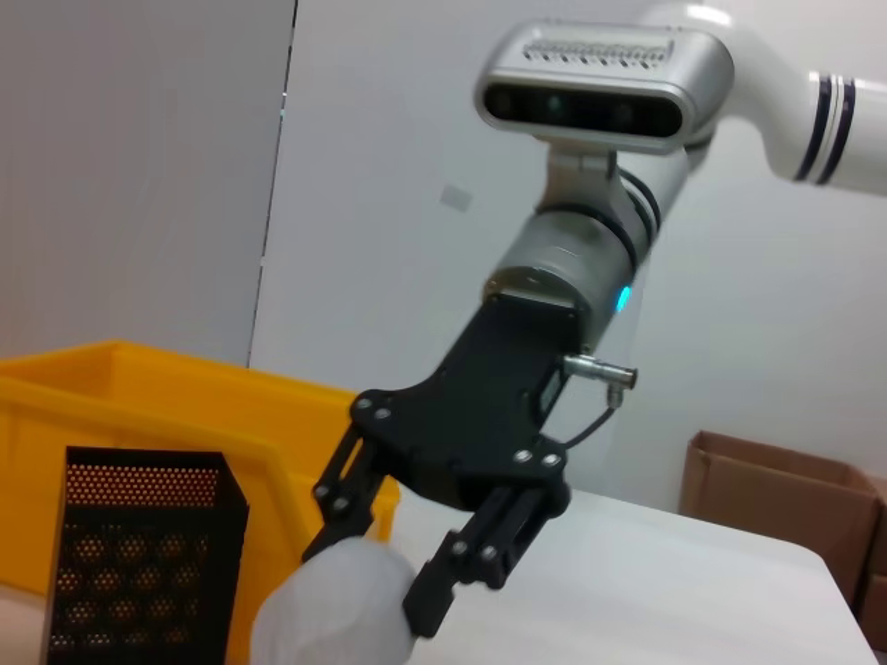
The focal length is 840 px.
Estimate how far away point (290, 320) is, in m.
0.919
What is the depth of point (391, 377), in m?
0.902
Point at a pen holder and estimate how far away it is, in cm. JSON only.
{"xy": [139, 553], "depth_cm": 34.3}
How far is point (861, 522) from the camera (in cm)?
239.3
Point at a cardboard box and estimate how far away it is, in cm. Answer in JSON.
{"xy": [776, 486], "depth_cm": 244.0}
